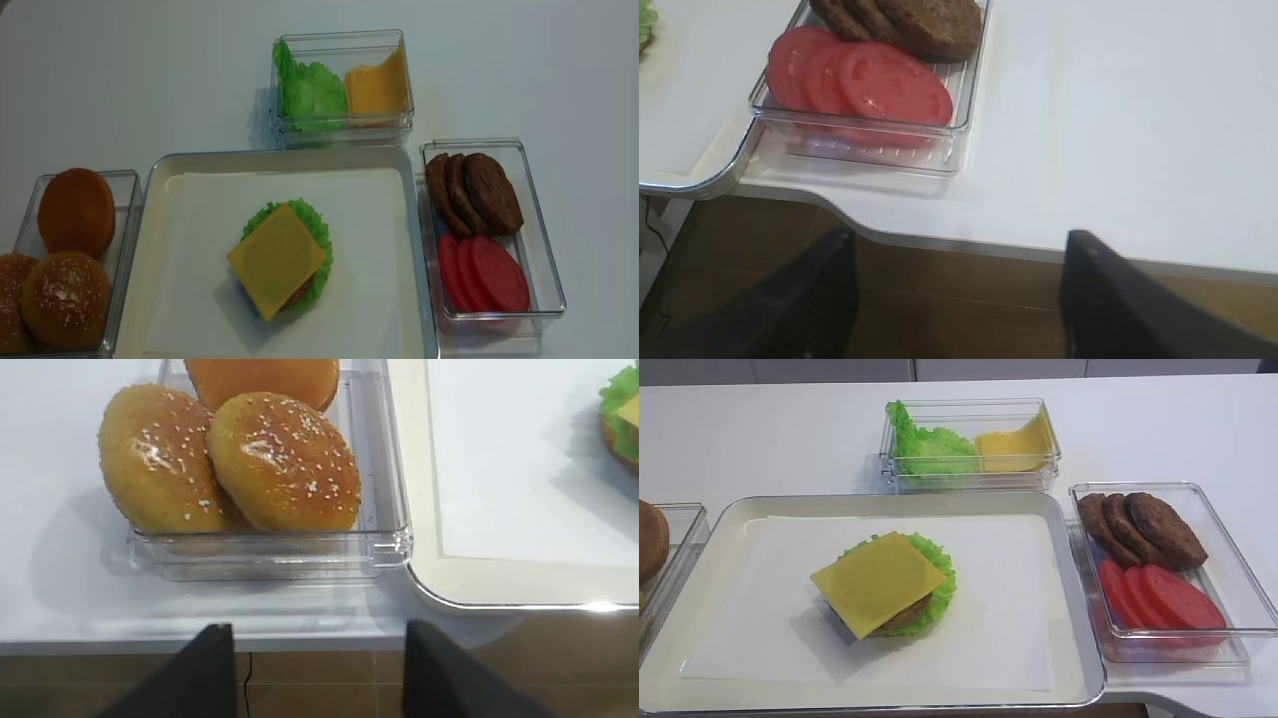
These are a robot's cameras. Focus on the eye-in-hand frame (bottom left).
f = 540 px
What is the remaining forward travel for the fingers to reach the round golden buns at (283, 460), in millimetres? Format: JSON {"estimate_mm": 160}
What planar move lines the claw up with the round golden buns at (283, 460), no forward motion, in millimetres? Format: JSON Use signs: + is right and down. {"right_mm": -14, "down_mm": -17}
